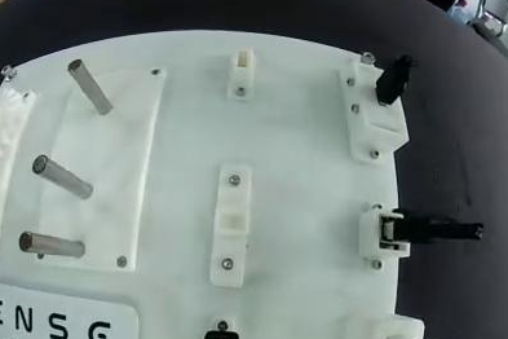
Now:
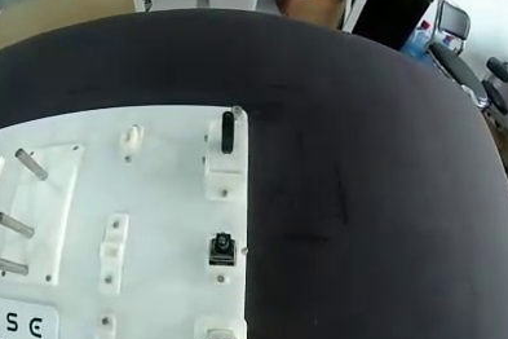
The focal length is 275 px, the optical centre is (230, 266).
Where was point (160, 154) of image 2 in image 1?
[286, 93]
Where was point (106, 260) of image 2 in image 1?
[223, 234]
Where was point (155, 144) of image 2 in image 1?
[275, 80]
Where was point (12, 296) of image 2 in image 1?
[57, 289]
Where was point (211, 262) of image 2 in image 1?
[381, 242]
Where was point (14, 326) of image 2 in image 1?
[62, 334]
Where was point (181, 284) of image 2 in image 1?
[330, 271]
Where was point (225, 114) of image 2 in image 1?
[403, 60]
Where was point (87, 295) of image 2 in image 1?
[187, 288]
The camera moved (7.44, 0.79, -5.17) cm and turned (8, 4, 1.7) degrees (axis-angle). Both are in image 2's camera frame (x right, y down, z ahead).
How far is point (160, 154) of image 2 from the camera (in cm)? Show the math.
Same point in image 1: (286, 93)
Lens distortion: too large to triangulate
Depth ≈ 19.9 cm
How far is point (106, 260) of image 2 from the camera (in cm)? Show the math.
Same point in image 1: (223, 234)
Lens distortion: too large to triangulate
Depth ≈ 17.9 cm
